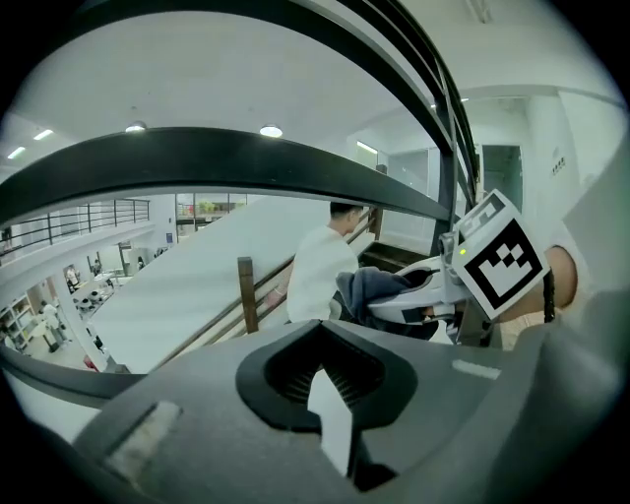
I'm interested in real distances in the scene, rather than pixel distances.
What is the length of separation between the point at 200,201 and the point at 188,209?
65.4cm

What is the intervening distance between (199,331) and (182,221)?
6686 mm

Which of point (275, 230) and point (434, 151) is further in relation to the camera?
point (434, 151)

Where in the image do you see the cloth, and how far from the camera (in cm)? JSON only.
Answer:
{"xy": [370, 289], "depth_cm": 18.2}

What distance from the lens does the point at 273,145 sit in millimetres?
125

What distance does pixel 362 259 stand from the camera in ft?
7.153

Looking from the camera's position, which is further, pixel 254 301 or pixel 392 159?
pixel 392 159

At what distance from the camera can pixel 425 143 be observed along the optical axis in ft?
8.917

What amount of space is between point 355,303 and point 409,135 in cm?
474.4

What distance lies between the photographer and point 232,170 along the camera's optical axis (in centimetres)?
12.4

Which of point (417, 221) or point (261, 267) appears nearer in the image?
point (261, 267)

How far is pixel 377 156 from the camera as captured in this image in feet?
11.751

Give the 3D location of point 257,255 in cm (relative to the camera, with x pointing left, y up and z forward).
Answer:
(64.9, -6.7, 151.5)

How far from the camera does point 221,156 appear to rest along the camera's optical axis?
0.123m

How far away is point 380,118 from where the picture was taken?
75.31 inches

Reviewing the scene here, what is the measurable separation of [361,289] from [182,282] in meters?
1.727

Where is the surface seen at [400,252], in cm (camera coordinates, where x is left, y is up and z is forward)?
(-111.7, -4.6, 190.0)

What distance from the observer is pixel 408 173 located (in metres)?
3.380
